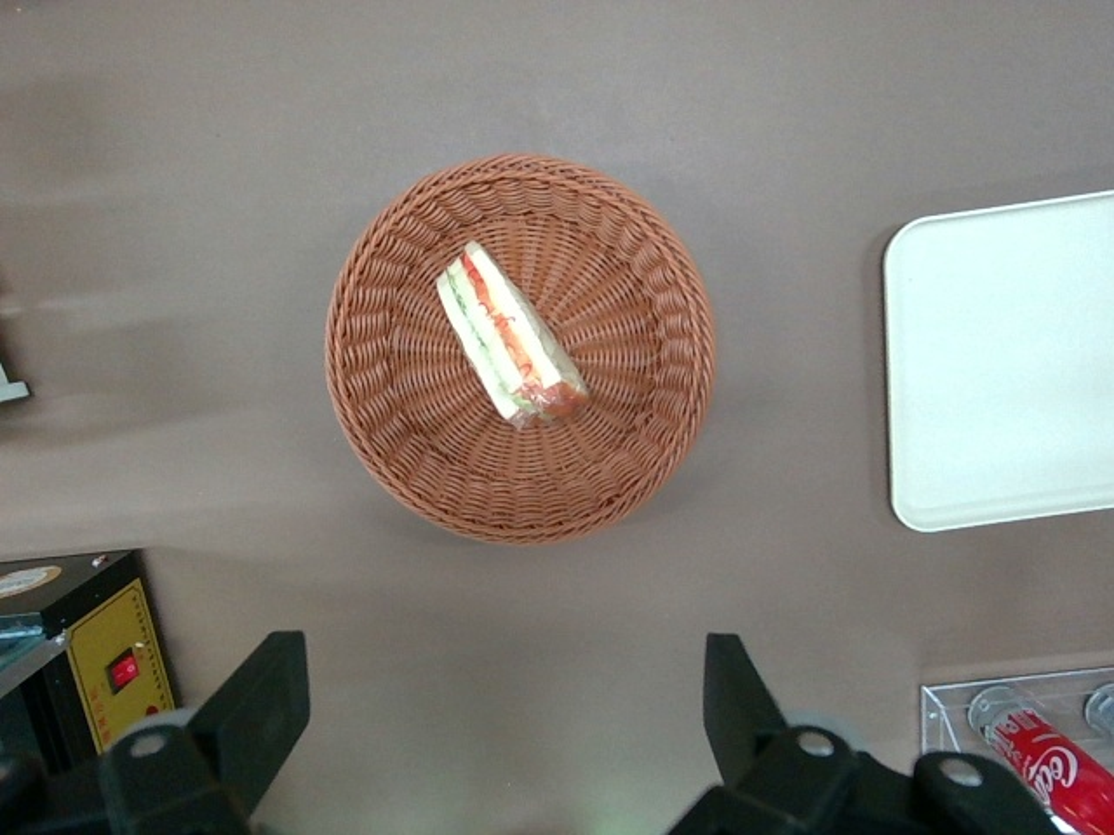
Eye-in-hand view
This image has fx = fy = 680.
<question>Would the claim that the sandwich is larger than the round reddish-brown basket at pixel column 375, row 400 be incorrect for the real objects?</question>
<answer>yes</answer>
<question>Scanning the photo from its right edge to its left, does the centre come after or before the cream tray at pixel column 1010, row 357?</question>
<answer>after</answer>
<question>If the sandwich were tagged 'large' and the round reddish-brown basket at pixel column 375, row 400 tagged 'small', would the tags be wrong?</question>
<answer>yes</answer>
